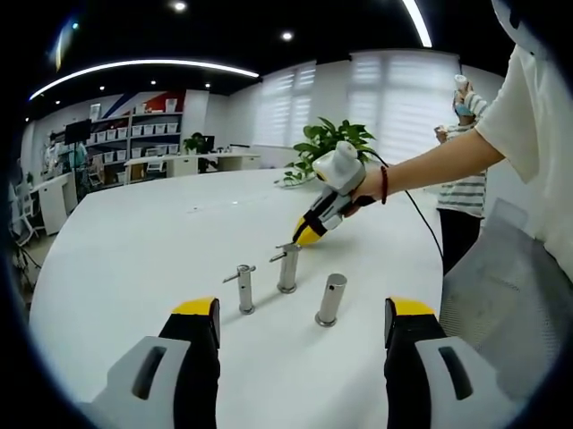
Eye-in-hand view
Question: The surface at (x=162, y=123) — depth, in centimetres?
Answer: 352.0cm

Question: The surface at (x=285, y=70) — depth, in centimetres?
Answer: 312.6cm

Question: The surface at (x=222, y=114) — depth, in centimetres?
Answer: 471.2cm

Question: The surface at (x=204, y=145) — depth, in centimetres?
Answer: 308.5cm

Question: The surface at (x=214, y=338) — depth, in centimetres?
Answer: 7.6cm

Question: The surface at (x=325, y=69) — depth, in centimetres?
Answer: 253.2cm

